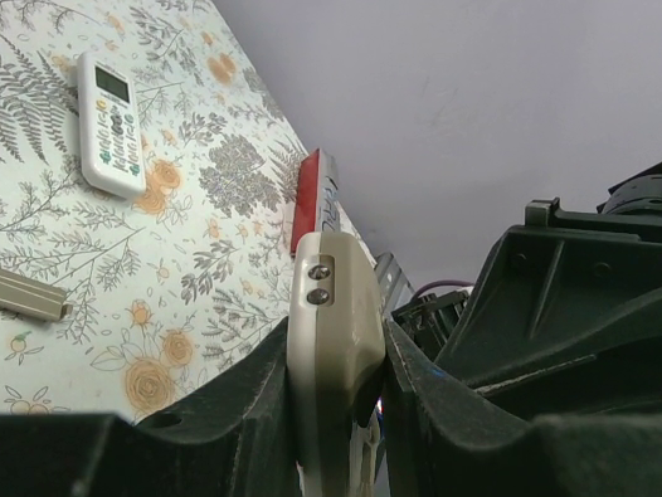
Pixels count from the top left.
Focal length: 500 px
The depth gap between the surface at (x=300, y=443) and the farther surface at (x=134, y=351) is 0.233 meters.
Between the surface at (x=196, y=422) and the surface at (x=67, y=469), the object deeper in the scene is the surface at (x=196, y=422).
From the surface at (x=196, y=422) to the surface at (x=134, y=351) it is 0.298 meters.
